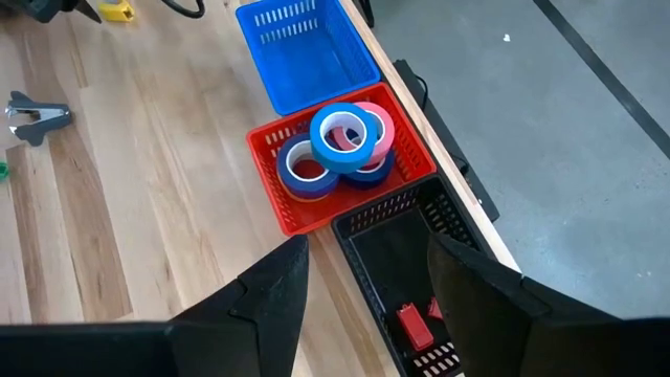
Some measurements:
Where is the black basket @ (x=382, y=230) left-right relative to the gripper fingers, and how far? Report lengths in millimeters.
Answer: 32 to the right
In the wrist camera's image, what's the vertical gap between the pink tape roll @ (x=380, y=114) and the gripper's pointing direction? Report lengths in millimeters.
Answer: 6 up
How far does the hand need to go straight ahead to be even with the red basket @ (x=304, y=216)? Report lengths in millimeters. Number only.
Answer: 226
How far is the blue basket @ (x=315, y=63) from the fingertips, broken down into sideways, up-down and forward-back? Report lengths in millimeters.
Answer: 43 to the left, 54 up, 352 forward
Can you tell me the distance from the gripper's fingers to the dark blue tape roll @ (x=363, y=179)? Report lengths in millimeters. Number only.
Answer: 239
Does aligning the hand with the pink tape roll @ (x=380, y=114) involve moving right? Return a boolean.
Answer: True
